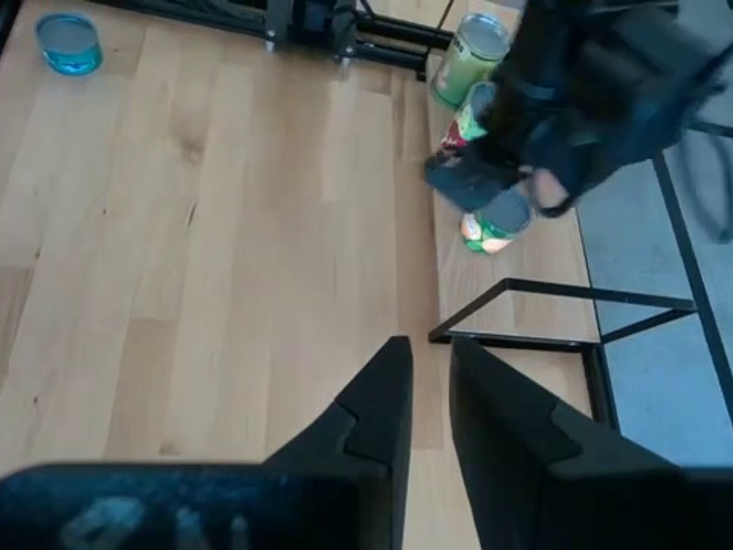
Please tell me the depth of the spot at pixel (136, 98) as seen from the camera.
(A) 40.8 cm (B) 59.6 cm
(B) 59.6 cm
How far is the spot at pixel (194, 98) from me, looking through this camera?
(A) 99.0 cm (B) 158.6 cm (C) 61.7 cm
(C) 61.7 cm
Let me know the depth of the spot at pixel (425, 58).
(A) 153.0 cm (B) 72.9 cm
(B) 72.9 cm
